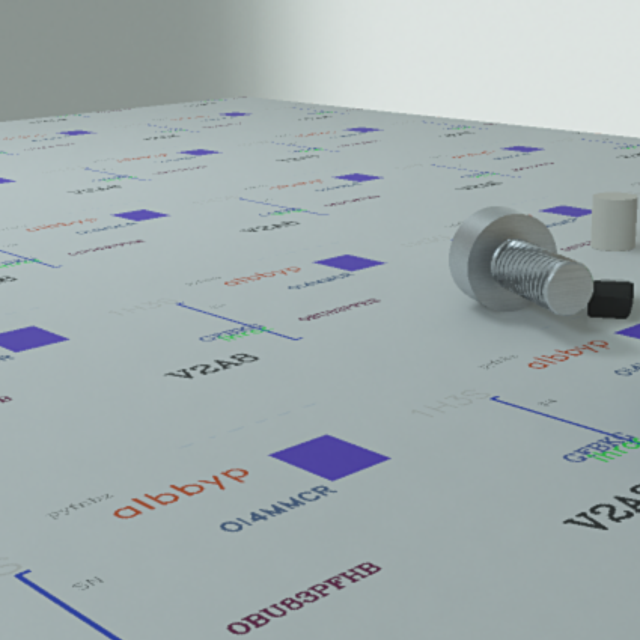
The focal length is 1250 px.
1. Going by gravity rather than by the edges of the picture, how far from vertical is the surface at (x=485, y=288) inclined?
about 1 degree
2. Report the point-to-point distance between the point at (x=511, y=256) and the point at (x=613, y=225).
about 12.9 centimetres
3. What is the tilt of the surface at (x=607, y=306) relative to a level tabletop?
about 90 degrees
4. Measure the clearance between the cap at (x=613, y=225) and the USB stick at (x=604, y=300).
about 7.9 centimetres
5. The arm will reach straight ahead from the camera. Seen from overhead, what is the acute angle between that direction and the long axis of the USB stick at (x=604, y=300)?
about 17 degrees
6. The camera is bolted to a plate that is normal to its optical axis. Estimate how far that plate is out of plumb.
about 16 degrees
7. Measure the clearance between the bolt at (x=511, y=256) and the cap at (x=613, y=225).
about 9.0 centimetres
